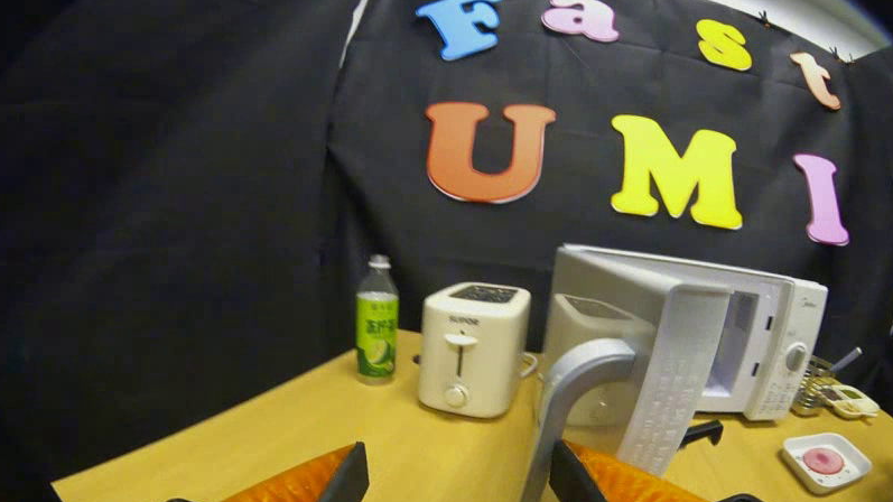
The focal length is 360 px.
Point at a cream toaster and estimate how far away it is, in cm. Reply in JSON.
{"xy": [473, 347], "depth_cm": 41.1}
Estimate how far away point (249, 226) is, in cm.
69.1
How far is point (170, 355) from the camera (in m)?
0.543
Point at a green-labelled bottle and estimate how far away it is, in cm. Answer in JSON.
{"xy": [378, 322], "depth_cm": 48.2}
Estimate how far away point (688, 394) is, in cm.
11.5
